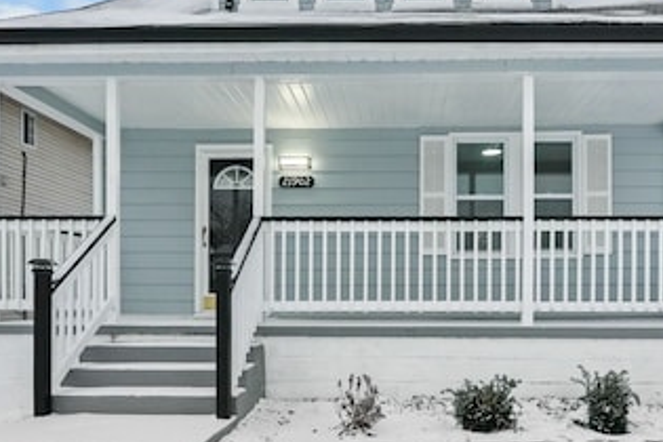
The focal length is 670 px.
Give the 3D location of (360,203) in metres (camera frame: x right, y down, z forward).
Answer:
(0.38, -0.21, 8.58)

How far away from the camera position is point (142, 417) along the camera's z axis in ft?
17.0

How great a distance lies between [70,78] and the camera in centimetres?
685

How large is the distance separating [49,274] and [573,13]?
5791mm

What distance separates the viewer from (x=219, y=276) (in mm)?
5184

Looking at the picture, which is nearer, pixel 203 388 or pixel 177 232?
pixel 203 388

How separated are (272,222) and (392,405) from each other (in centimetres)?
214

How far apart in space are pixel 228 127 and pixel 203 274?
1.88 metres

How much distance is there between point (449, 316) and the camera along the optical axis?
7955 mm

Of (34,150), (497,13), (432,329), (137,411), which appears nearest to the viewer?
(137,411)

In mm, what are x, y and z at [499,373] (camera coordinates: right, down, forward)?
(1588, 1440, 6158)

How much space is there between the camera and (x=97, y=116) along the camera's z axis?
8.77 m

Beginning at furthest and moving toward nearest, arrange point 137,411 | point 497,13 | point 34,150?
point 34,150 → point 497,13 → point 137,411

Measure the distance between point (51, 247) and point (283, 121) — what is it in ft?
9.84

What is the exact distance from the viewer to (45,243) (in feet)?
21.9

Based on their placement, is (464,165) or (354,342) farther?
(464,165)

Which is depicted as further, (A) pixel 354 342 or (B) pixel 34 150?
(B) pixel 34 150

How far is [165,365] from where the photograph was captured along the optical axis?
5.81 metres

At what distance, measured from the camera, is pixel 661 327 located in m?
6.12

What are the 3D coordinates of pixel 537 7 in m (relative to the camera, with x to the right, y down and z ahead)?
(2.47, -2.53, 8.16)

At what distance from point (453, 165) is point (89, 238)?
440 cm

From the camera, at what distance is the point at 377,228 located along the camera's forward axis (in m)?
6.59

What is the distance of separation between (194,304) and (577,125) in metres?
5.28
